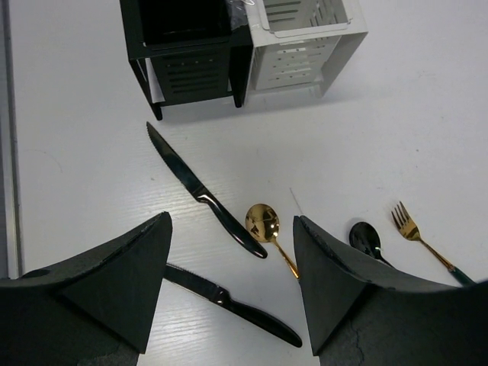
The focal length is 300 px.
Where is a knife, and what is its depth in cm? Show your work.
Pixel: (175, 163)
Endpoints: (149, 135), (260, 257)
Size in the image = √((260 - 149)² + (257 - 135)²) = 165 px
Actual size ≈ 20.0 cm
Distance from the camera = focal length × actual size / size in the image = 300 × 20.0 / 165 = 36.4 cm
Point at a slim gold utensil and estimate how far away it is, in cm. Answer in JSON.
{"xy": [407, 228], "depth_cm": 37.2}
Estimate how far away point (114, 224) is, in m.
0.35
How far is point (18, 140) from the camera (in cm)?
35.5
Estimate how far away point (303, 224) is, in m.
0.13
